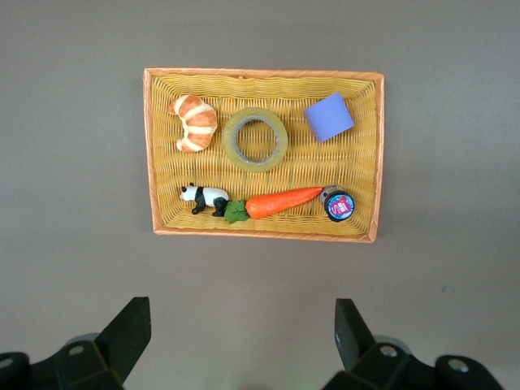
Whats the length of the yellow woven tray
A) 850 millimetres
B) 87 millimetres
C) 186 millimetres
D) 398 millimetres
D
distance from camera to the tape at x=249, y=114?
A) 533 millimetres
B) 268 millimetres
A
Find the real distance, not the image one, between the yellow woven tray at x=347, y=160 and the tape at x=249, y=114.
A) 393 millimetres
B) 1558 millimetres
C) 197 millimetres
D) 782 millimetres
C
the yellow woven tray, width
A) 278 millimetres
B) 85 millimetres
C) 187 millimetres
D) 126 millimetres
A
